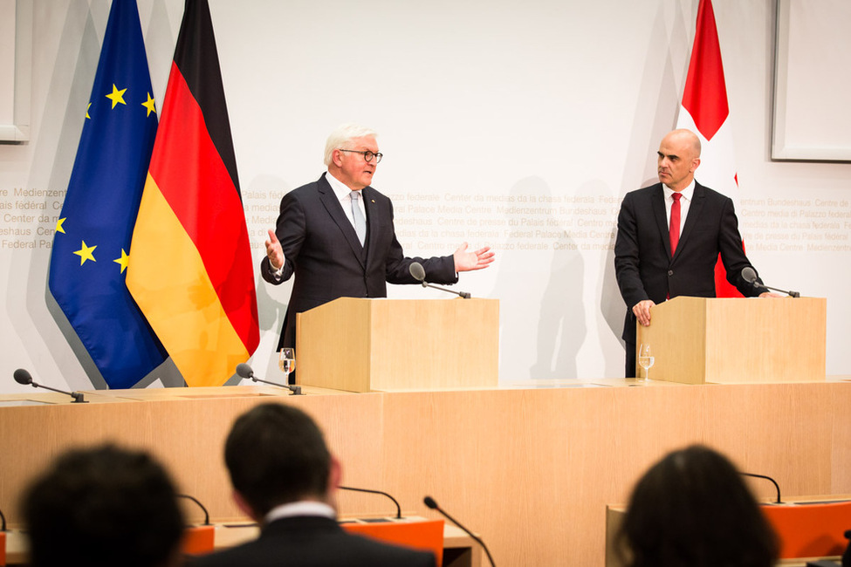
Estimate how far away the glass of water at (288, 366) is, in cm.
724.2
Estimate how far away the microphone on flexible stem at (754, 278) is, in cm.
818.7
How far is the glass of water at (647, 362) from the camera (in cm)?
821.1
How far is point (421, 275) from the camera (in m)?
7.172
